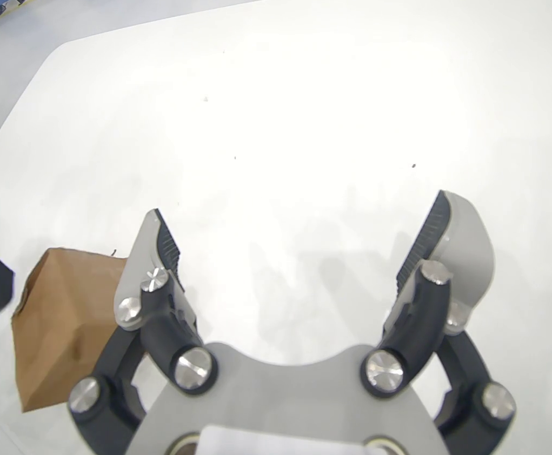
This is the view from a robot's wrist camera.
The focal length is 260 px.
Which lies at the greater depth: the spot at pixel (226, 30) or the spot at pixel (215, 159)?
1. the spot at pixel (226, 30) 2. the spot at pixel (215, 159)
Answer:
1
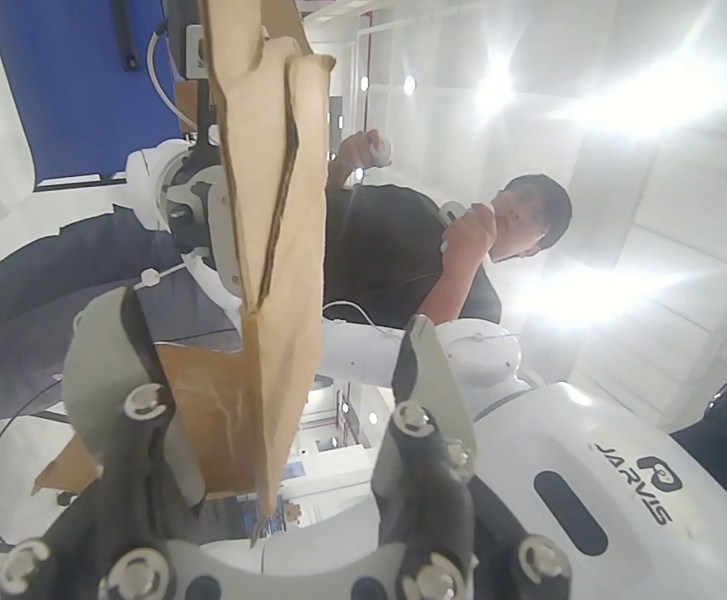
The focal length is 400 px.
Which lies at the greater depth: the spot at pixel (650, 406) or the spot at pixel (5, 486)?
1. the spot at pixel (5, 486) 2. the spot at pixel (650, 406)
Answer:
2
